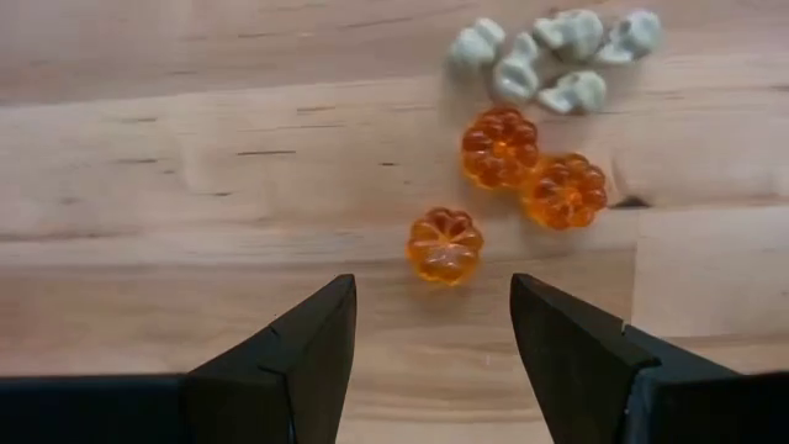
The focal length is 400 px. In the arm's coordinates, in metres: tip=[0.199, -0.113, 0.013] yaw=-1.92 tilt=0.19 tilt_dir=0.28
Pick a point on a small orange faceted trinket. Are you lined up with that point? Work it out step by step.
Small orange faceted trinket: pixel (445, 241)
Spot straight below the gripper: (441, 275)
Offset right in the picture ≈ 0.002 m
Offset up in the picture ≈ 0.010 m
Picture right, in the arm's axes = (cos(yaw), sin(yaw)) = (cos(-1.92), sin(-1.92)) = (-0.342, -0.940)
Picture up, in the arm's axes = (-sin(yaw), cos(yaw)) = (0.940, -0.342)
Move = offset right · picture right + offset up · picture up = 0.002 · (-0.342, -0.940) + 0.010 · (0.940, -0.342) = (0.009, -0.005) m
Goal = tip + move = (0.199, -0.113) + (0.009, -0.005) = (0.208, -0.118) m
Length of the move = √(0.009² + (-0.005)²) = 0.010 m
Lined up (within 0.02 m)? 0.010 < 0.02, so yes
